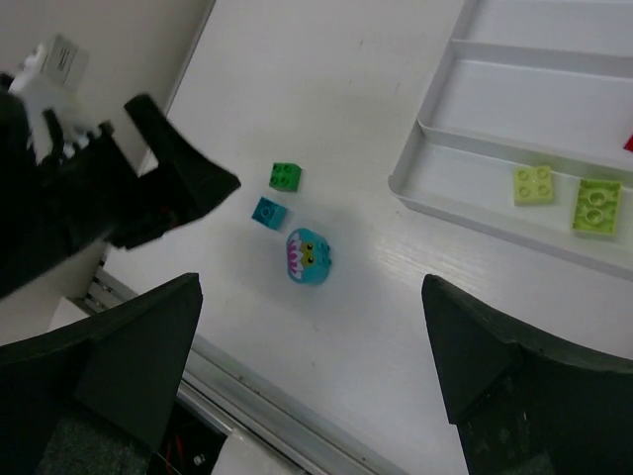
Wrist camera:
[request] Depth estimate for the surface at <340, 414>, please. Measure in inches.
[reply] 16.2 in, roughly.
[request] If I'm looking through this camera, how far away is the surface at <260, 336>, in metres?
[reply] Its depth is about 0.473 m.
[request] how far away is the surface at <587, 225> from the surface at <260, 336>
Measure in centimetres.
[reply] Close to 36.2 cm.
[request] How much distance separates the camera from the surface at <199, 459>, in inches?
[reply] 18.2 in.
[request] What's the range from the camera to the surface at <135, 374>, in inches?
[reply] About 4.0 in from the camera.
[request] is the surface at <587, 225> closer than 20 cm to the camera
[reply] no
